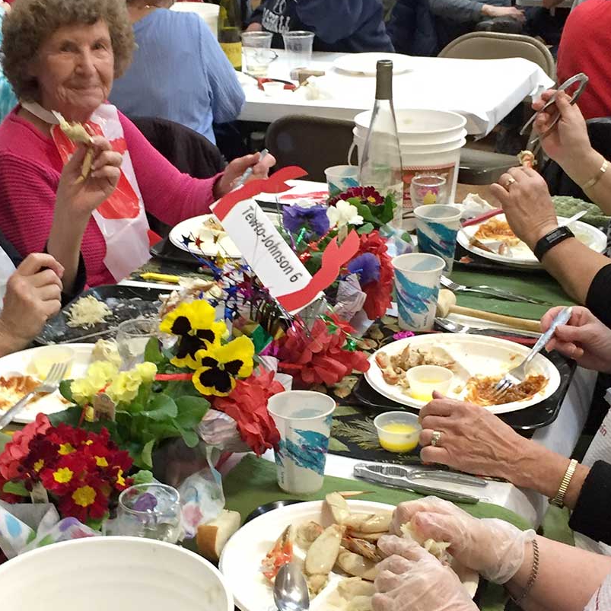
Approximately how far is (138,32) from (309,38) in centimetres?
96

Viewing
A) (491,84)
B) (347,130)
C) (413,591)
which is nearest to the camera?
(413,591)

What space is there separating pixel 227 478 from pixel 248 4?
4.36 meters

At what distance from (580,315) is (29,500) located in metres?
1.08

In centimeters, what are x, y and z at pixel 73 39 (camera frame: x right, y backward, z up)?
(-55, -245, 63)

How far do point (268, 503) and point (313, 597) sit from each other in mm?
178

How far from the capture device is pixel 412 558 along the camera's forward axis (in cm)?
123

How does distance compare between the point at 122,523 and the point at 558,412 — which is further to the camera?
the point at 558,412

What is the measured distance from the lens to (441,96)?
368cm

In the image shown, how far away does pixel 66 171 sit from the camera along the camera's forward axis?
220cm

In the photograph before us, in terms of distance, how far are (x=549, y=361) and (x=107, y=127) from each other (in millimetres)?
1332

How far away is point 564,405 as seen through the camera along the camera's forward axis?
1.80 metres

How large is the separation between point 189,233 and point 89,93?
0.45m

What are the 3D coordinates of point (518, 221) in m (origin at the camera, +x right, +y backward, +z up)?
(0.44, -2.19, 0.17)

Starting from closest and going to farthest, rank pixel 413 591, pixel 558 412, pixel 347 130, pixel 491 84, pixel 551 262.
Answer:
pixel 413 591, pixel 558 412, pixel 551 262, pixel 347 130, pixel 491 84

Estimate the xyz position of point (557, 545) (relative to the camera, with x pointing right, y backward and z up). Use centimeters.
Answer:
(33, -145, -31)

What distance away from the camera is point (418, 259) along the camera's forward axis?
76.1 inches

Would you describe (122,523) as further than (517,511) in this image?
No

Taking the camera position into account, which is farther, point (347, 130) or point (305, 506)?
point (347, 130)

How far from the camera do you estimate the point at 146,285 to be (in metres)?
2.13

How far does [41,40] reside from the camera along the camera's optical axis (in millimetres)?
2441

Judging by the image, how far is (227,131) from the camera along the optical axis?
12.6 feet

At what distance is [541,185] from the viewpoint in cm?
217
